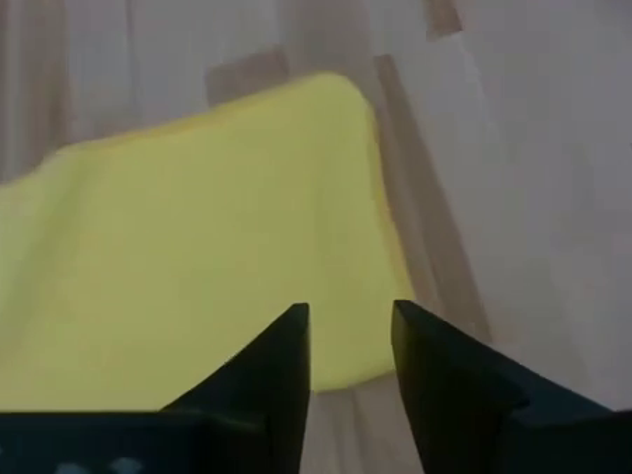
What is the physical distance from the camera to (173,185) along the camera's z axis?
0.24 meters

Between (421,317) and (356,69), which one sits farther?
(356,69)

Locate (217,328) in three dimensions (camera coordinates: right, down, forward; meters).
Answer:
(-0.046, 0.043, 0.212)

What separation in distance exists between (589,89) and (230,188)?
17.1 cm

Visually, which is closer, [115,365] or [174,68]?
[115,365]

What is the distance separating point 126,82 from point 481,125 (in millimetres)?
199

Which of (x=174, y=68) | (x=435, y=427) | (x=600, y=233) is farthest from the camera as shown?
(x=174, y=68)

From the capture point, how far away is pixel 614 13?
0.684 ft

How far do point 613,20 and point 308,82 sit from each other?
0.14 meters

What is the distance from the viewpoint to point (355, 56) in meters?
0.23

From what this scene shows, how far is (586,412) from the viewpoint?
5.6 cm

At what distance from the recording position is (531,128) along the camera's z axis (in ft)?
0.67

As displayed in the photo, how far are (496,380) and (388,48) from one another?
0.660 ft

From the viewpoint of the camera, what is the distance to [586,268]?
7.23 inches

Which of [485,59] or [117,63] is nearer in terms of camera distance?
[485,59]

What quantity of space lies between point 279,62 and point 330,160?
0.216 ft

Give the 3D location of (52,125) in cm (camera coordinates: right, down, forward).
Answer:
(-15.9, -6.7, 26.9)

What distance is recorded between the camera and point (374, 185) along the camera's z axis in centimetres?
21.3

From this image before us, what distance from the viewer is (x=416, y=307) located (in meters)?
0.10

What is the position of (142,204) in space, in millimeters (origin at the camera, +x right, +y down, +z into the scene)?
(-93, -18, 240)

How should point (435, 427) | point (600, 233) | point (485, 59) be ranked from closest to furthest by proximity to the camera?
point (435, 427) → point (600, 233) → point (485, 59)

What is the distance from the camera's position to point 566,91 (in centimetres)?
20.4

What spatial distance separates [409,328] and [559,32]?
191mm
